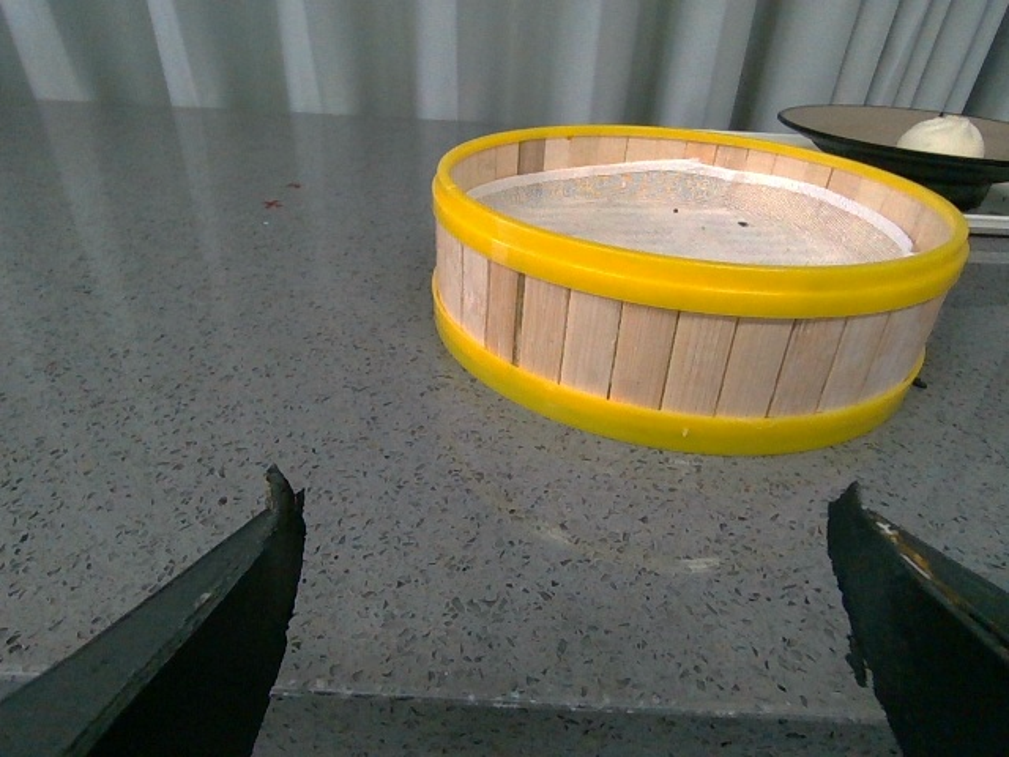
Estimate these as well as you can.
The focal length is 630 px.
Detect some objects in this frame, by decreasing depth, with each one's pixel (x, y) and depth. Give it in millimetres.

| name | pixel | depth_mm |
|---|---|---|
| white round bun | [945, 134] | 406 |
| yellow rimmed wooden basket | [626, 346] | 201 |

